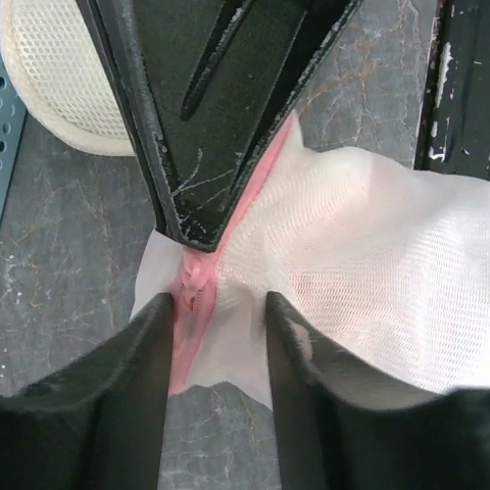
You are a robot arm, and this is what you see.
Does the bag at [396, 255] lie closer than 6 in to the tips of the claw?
yes
